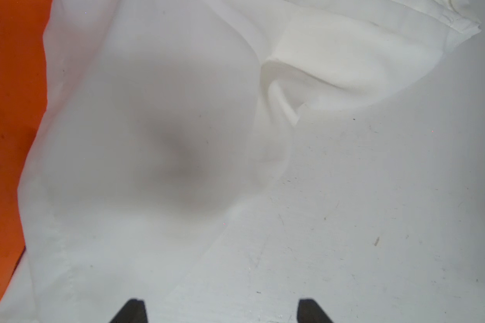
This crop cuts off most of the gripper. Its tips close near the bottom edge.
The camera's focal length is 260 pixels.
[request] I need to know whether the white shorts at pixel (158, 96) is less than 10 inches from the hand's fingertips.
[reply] Yes
